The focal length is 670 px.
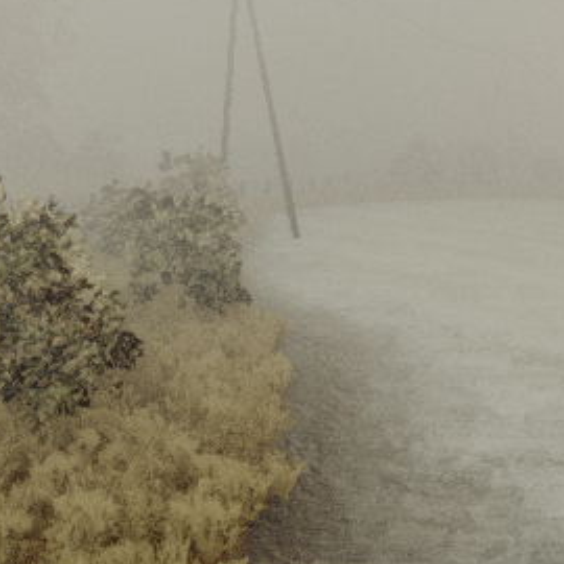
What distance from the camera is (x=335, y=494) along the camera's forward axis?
7.75m

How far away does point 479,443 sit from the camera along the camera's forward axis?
8992 millimetres

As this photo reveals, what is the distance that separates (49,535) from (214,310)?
6.49 metres

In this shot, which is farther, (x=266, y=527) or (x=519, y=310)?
(x=519, y=310)

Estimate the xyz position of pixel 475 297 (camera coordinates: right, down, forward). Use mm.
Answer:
(4962, 316, 17019)

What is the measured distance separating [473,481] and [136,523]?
3.80m

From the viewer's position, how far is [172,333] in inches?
478

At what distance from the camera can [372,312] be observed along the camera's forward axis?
49.7 feet

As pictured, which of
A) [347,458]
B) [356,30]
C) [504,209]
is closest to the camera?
[347,458]

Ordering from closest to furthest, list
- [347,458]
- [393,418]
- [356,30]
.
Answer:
[347,458] < [393,418] < [356,30]

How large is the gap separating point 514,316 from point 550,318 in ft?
2.71

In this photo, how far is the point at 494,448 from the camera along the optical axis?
8.89 metres

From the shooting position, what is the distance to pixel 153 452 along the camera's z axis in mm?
7507

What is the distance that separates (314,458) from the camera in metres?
8.50

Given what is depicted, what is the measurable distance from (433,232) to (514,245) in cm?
374

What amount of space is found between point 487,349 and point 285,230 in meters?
15.1

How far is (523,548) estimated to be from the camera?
6.90 m

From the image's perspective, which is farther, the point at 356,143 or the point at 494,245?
the point at 356,143

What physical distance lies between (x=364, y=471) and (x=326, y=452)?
59 centimetres

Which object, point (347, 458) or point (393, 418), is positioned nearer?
point (347, 458)
